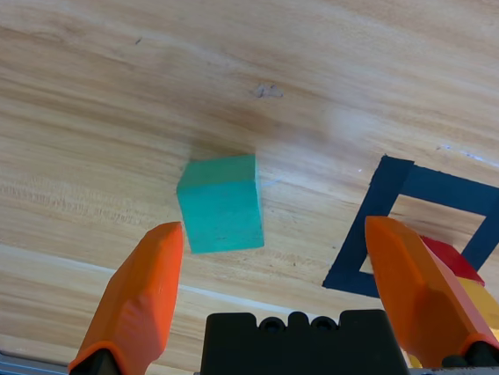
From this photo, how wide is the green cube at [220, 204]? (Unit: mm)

41 mm

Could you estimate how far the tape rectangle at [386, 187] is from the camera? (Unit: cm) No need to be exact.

21 cm

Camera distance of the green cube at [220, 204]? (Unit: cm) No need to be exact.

18 cm

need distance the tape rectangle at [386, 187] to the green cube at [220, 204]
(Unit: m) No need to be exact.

0.11 m

